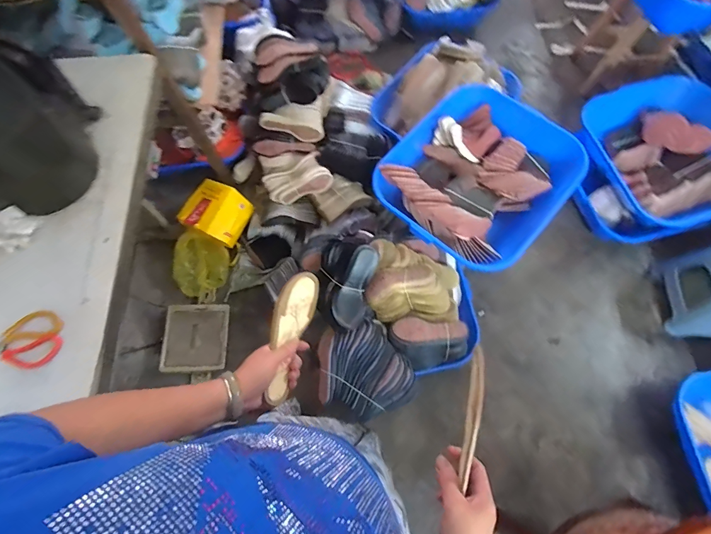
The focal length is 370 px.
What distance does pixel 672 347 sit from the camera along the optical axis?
1491 millimetres

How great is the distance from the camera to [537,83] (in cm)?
215.3

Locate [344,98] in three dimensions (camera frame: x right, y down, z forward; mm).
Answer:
(-51, -780, 1716)

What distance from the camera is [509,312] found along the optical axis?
154.0 cm

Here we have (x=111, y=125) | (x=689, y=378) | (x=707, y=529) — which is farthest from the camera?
(x=689, y=378)

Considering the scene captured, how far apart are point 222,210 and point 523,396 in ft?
4.533

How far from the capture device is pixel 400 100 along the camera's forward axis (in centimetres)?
178.7

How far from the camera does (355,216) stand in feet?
5.103

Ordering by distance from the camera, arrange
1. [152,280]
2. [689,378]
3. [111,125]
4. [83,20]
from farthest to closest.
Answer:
[152,280] > [689,378] > [83,20] > [111,125]

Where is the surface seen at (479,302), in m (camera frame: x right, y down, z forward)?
(0.532, 0.150, 1.584)

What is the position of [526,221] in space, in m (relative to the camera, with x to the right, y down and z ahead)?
(0.558, -0.149, 1.209)

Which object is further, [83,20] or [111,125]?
[83,20]

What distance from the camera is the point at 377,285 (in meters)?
1.167

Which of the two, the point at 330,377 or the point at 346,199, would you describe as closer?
the point at 330,377

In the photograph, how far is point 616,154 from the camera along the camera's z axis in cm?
155.9

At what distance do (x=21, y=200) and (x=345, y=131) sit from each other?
1138 millimetres

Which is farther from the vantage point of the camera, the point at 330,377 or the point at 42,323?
the point at 330,377

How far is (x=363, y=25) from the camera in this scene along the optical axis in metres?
2.108

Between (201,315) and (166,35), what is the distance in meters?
1.015

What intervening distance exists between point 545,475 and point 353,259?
1083 millimetres

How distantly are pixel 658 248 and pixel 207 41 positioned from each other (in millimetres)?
2081

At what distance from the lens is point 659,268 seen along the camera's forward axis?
148.1 cm

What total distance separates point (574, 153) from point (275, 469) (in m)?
1.296
